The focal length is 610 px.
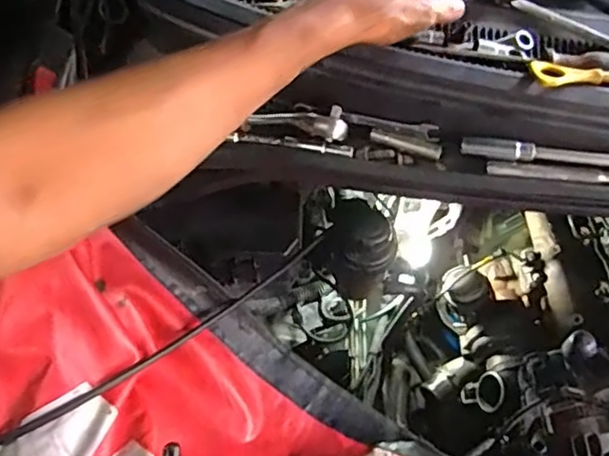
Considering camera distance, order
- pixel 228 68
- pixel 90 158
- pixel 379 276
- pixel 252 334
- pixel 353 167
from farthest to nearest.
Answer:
1. pixel 379 276
2. pixel 252 334
3. pixel 353 167
4. pixel 228 68
5. pixel 90 158

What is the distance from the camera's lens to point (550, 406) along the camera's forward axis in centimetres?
68.9

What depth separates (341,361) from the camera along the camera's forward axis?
0.961 meters

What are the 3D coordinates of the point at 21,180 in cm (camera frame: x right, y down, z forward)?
(-15.5, -2.7, 34.9)

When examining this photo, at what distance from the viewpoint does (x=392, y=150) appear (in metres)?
0.541

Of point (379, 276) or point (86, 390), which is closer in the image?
point (86, 390)

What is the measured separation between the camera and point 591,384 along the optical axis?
2.273ft

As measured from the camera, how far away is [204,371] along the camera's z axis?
25.47 inches

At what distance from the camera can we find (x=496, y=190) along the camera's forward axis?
530 mm

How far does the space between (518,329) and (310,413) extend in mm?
420

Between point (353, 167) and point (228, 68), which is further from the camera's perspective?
point (353, 167)

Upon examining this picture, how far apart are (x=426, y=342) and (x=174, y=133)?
1043 mm

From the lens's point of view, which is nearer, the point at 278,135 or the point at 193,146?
the point at 193,146

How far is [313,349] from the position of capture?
3.046ft

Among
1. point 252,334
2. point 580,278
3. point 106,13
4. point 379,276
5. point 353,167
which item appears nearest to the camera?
point 353,167

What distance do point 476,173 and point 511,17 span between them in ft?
0.594

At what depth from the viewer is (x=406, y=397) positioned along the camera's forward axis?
1118 millimetres

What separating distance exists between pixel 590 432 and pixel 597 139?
335mm

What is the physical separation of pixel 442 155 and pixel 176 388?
1.130 ft

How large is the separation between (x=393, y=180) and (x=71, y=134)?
27.9 cm

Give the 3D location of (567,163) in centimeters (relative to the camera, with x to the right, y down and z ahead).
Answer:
(23.3, -5.7, 51.9)

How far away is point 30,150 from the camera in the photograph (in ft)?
1.149

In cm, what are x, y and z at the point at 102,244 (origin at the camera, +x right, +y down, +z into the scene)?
(-20.0, 1.5, 63.0)
